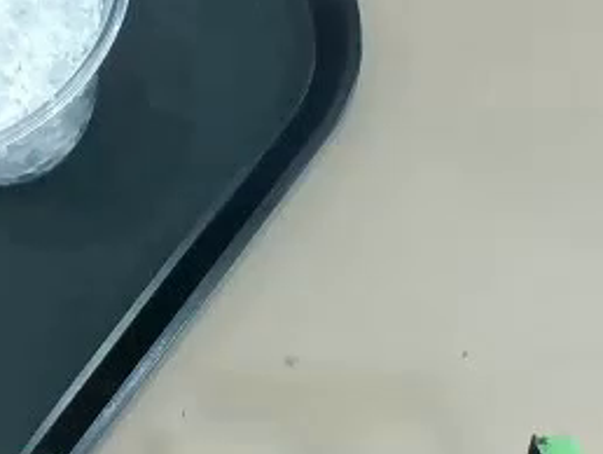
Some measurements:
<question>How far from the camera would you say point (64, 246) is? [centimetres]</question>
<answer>26.3 centimetres, roughly.</answer>
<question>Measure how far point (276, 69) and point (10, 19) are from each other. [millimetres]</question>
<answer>Best guess: 118 millimetres.</answer>
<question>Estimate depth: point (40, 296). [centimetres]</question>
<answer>Approximately 26.0 centimetres.</answer>
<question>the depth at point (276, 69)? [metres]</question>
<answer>About 0.285 metres.</answer>
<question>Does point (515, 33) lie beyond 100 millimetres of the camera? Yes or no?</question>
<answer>Yes.</answer>
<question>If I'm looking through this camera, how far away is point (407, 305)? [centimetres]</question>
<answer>Point (407, 305) sits about 28.2 centimetres away.</answer>
